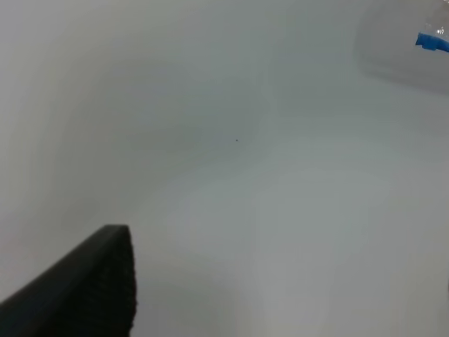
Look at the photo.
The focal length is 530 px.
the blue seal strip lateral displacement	Right: 14.6 cm.
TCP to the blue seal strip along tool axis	41.4 cm.
